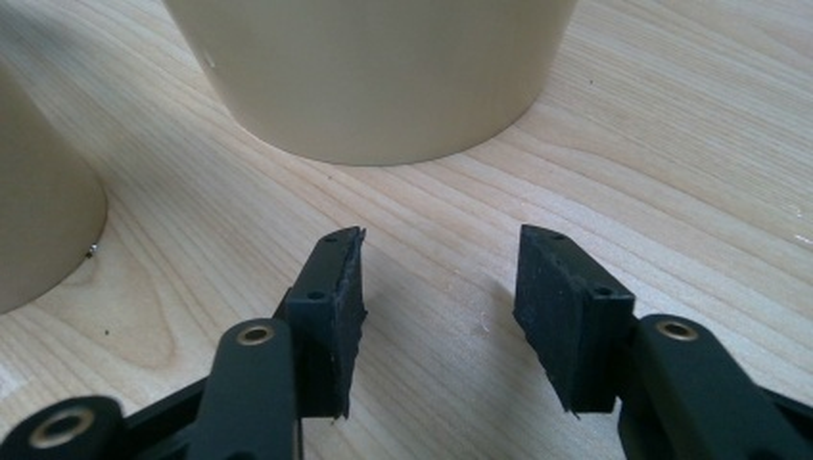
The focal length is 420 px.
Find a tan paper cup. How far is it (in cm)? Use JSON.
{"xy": [365, 81], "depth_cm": 10.7}
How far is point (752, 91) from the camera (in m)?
0.15
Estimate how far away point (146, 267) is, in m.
0.12
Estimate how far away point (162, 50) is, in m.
0.17
